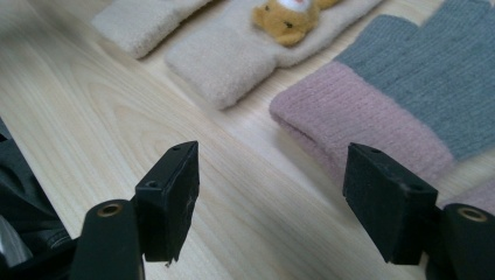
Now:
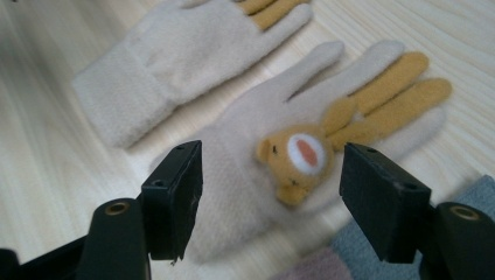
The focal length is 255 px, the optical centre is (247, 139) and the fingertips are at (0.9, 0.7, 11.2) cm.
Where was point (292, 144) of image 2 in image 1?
out of view
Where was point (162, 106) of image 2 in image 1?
[170, 14]
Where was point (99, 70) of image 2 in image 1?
[113, 7]
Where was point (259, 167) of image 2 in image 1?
[258, 32]
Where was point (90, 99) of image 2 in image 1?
[108, 24]
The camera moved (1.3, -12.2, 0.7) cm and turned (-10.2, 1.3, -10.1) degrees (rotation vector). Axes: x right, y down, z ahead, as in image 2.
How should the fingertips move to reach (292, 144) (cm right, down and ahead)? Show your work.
Match in image 1: out of view, so can't triangulate
Estimated depth ~ 14.3 cm
Right of the camera = (x - centre x) * depth / focal length = (292 - 247) * 14.3 / 255 = 2.5 cm
Down from the camera = (y - centre y) * depth / focal length = (144 - 139) * 14.3 / 255 = 0.3 cm
Offset = (right, down, depth) - fingertips = (2.5, 0.3, 14.3) - (0.9, 0.7, 11.2) = (1.6, -0.4, 3.1) cm
Between the fingers? no
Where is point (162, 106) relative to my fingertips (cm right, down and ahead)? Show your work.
Match in image 1: (170, 14)
Lens distortion: small
With the camera's turn undone = (170, 14) rotated by (10.2, -1.3, 10.1) degrees = (184, -64)
Shift in y = -64 - 106 = -170 px
Pixels from centre = -64 - 139 = -203 px
Depth = (focal length * move down - pixels from centre * move ahead) / shift = (255 * (-12.2) - (-203) * 0.7) / (-170) = (-3111 - (-142.1)) / (-170) = -2968.9 / (-170) = 17.5 cm
Right of the camera = (x - centre x) * depth / focal length = (162 - 247) * 17.5 / 255 = -5.8 cm
Down from the camera = (y - centre y) * depth / focal length = (106 - 139) * 17.5 / 255 = -2.3 cm
Offset = (right, down, depth) - fingertips = (-5.8, -2.3, 17.5) - (0.9, 0.7, 11.2) = (-6.7, -3.0, 6.3) cm
Between the fingers? no
